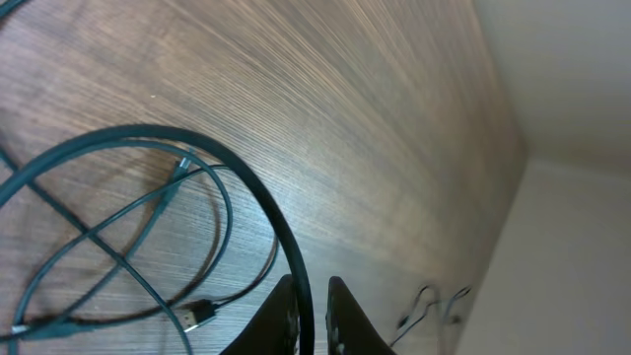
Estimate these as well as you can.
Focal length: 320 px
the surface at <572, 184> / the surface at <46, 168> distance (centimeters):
98.3
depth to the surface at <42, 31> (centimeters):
15.9
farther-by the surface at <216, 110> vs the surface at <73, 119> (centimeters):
5.6
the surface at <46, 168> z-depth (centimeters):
17.2
